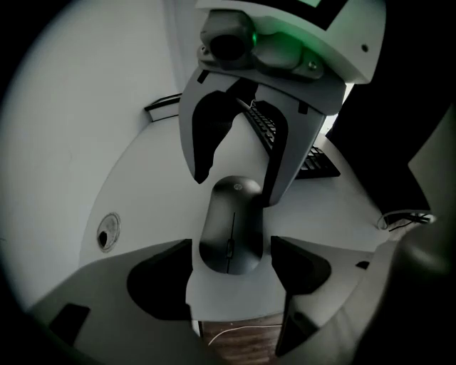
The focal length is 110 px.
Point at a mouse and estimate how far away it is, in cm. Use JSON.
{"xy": [231, 236], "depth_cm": 8.4}
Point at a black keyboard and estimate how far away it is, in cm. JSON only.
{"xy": [317, 165], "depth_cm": 15.1}
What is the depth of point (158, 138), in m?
0.25
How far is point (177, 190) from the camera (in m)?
0.16
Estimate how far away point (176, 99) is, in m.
0.30
